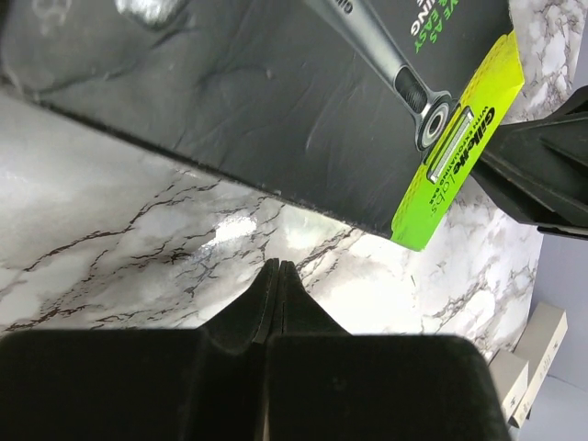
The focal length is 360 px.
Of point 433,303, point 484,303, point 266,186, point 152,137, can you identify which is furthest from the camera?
point 484,303

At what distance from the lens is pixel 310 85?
0.304ft

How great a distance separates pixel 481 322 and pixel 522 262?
0.102 meters

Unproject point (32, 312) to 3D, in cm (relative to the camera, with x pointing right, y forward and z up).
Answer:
(-9.5, 12.8, -3.2)

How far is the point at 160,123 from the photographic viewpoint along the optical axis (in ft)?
0.247

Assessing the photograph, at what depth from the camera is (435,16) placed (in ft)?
0.351

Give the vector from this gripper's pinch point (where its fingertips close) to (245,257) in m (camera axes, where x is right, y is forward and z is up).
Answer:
(-0.019, 0.031, 0.002)

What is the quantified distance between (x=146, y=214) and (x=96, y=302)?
40 mm

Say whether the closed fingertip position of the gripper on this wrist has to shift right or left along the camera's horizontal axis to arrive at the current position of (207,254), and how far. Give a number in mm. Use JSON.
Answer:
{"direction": "left", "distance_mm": 35}

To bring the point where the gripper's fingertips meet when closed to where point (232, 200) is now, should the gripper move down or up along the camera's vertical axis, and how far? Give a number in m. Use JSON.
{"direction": "up", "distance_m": 0.030}

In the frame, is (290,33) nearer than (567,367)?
Yes

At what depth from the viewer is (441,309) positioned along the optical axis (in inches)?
12.94

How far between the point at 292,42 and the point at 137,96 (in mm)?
38

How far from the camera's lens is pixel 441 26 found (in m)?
0.111

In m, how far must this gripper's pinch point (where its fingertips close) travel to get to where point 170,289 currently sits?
0.051

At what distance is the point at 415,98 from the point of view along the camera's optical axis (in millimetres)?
122

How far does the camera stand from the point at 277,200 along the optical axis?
18.5 centimetres

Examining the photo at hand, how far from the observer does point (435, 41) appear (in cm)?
11.3

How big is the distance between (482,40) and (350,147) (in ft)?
0.225

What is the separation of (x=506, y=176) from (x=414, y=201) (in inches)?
2.79

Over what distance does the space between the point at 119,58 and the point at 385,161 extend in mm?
91

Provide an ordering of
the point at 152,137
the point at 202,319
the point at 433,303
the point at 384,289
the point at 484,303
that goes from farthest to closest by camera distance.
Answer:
the point at 484,303, the point at 433,303, the point at 384,289, the point at 202,319, the point at 152,137

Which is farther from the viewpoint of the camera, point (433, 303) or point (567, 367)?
point (567, 367)

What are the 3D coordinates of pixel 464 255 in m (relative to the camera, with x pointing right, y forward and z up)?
(0.156, 0.332, -0.029)

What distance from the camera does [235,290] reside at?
181 mm

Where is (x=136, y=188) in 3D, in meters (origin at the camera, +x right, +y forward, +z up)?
(-0.063, 0.141, 0.014)

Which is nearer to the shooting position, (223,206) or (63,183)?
(63,183)
